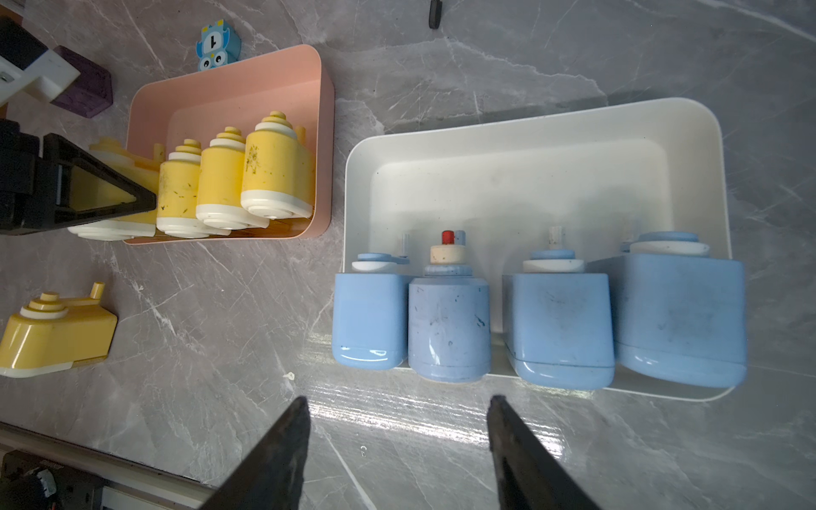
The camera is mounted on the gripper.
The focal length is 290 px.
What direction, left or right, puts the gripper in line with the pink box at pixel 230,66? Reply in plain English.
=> In this image, the pink box at pixel 230,66 sits on the gripper's left.
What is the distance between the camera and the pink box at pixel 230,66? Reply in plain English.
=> Looking through the camera, the pink box at pixel 230,66 is about 0.319 metres away.
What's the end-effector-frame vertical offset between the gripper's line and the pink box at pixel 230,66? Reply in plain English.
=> In the tool frame, the up-or-down offset from the tool line to the pink box at pixel 230,66 is 0.115 metres up.
